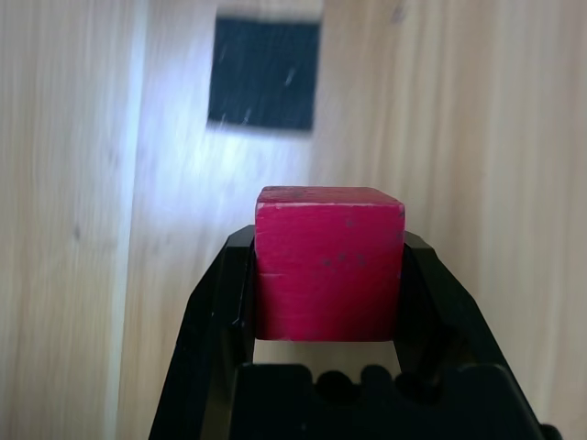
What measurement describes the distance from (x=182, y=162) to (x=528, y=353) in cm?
18.4

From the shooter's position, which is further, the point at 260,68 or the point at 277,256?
the point at 260,68

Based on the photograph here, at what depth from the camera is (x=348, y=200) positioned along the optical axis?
4.12 inches

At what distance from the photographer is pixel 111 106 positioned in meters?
0.172

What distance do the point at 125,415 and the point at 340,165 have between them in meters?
0.157

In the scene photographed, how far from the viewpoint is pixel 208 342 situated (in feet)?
0.248

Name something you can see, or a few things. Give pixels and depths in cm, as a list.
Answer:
- red block (327, 261): 10.0 cm

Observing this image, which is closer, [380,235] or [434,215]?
[380,235]

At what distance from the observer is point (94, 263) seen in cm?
17.2

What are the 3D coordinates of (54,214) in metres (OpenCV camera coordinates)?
(-0.113, -0.002, 0.172)

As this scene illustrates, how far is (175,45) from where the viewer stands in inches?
6.73

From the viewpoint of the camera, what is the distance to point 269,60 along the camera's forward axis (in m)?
0.170

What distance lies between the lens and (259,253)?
0.327 ft

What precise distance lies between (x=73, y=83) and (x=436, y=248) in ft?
0.618

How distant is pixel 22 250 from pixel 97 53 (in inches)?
3.99

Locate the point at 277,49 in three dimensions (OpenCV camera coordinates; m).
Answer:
(-0.006, -0.079, 0.170)

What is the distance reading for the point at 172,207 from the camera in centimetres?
17.1

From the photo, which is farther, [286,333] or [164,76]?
[164,76]
